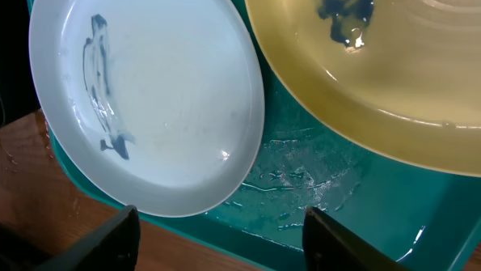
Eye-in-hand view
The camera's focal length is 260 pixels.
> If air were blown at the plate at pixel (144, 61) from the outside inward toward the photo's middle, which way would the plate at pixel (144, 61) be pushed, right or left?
Right.
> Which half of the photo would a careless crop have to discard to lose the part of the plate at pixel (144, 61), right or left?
Left.
